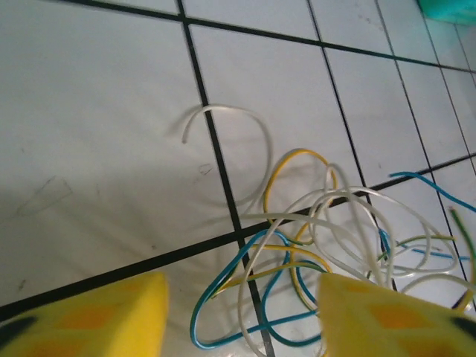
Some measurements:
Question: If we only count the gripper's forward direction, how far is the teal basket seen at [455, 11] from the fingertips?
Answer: About 28.0 cm, forward only.

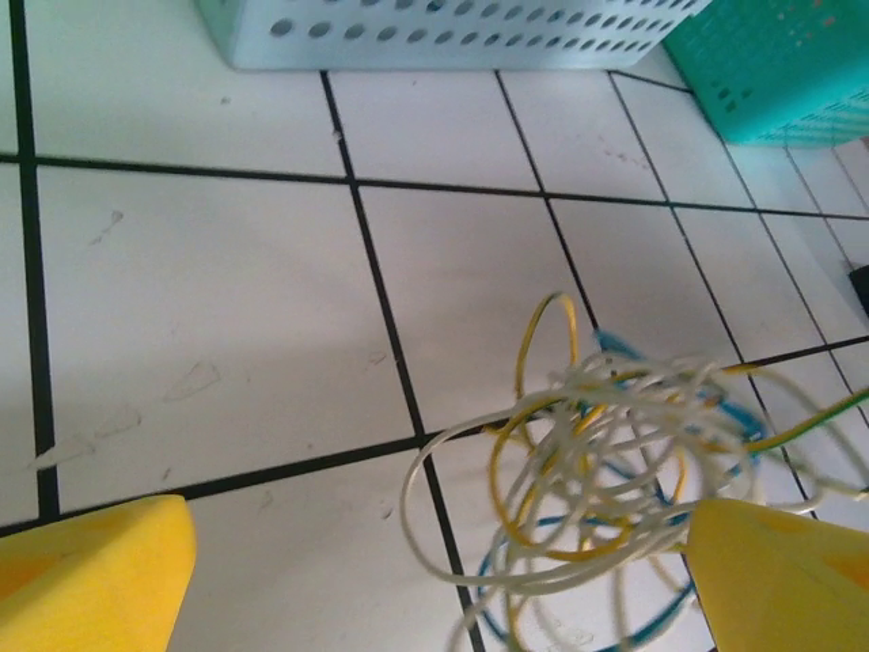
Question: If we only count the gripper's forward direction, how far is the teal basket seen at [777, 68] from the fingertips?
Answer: About 29.7 cm, forward only.

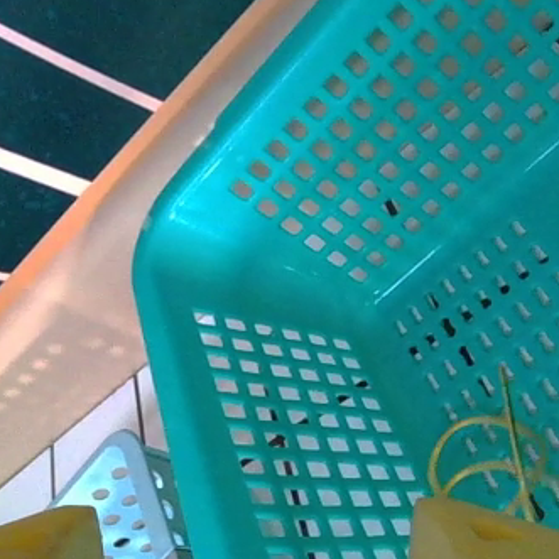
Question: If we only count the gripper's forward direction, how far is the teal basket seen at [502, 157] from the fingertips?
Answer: About 19.3 cm, forward only.

